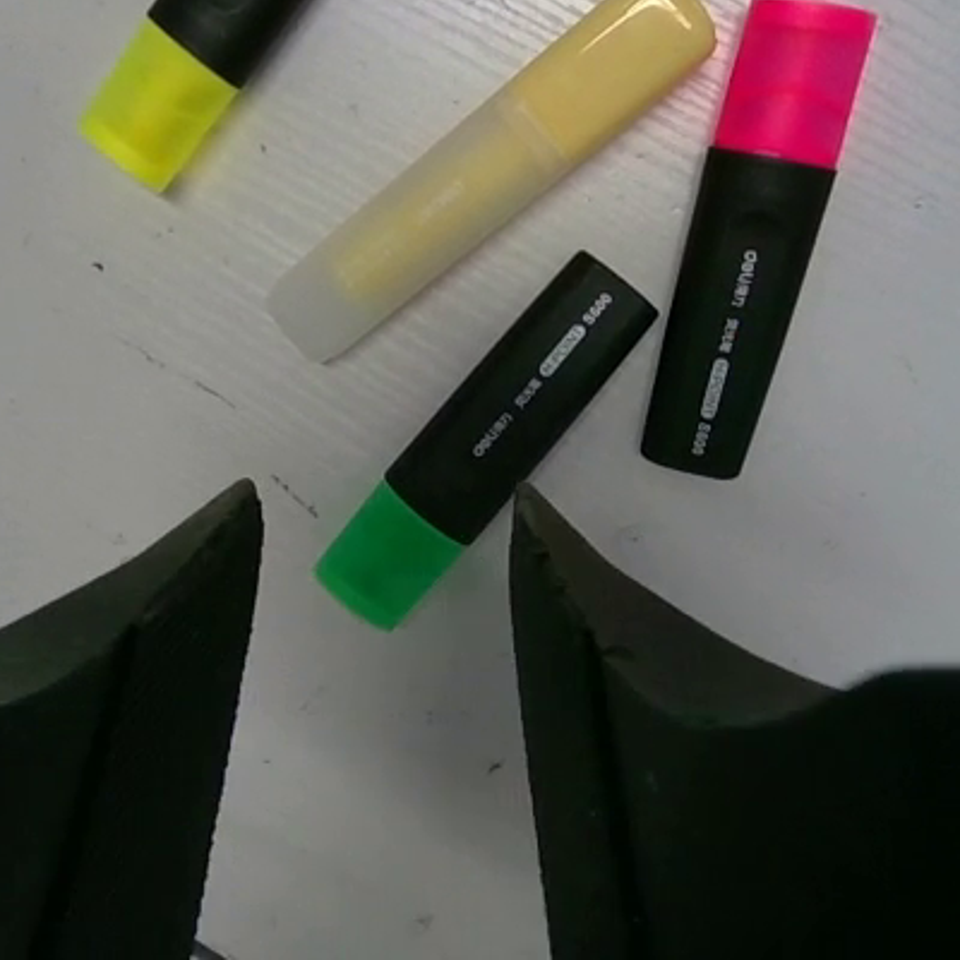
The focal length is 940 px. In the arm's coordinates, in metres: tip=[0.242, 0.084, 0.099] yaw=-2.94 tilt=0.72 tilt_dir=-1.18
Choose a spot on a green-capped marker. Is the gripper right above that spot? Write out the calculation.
Green-capped marker: at (493, 438)
Going straight down, the gripper lands at: (450, 411)
Error right in the image ~ 0.010 m
Error up in the image ~ -0.005 m
Image right, in the arm's axes = (cos(yaw), sin(yaw)) = (cos(-2.94), sin(-2.94)) = (-0.980, -0.200)
Image up, in the arm's axes = (-sin(yaw), cos(yaw)) = (0.200, -0.980)
Move = error right * image right + error up * image up = 0.010 * (-0.980, -0.200) + (-0.005) * (0.200, -0.980) = (-0.011, 0.003) m
Target = tip + move = (0.242, 0.084) + (-0.011, 0.003) = (0.231, 0.087) m
Distance to move = sqrt((-0.011)**2 + 0.003**2) = 0.011 m
Lined up (within 0.02 m)? 0.011 < 0.02, so yes
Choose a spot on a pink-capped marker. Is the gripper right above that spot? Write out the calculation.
Pink-capped marker: at (757, 234)
Going straight down, the gripper lands at: (450, 411)
Error right in the image ~ 0.066 m
Error up in the image ~ 0.043 m
Image right, in the arm's axes = (cos(yaw), sin(yaw)) = (cos(-2.94), sin(-2.94)) = (-0.980, -0.200)
Image up, in the arm's axes = (-sin(yaw), cos(yaw)) = (0.200, -0.980)
Move = error right * image right + error up * image up = 0.066 * (-0.980, -0.200) + 0.043 * (0.200, -0.980) = (-0.056, -0.055) m
Target = tip + move = (0.242, 0.084) + (-0.056, -0.055) = (0.186, 0.029) m
Distance to move = sqrt((-0.056)**2 + (-0.055)**2) = 0.078 m
Lined up (within 0.02 m)? 0.078 >= 0.02, so no
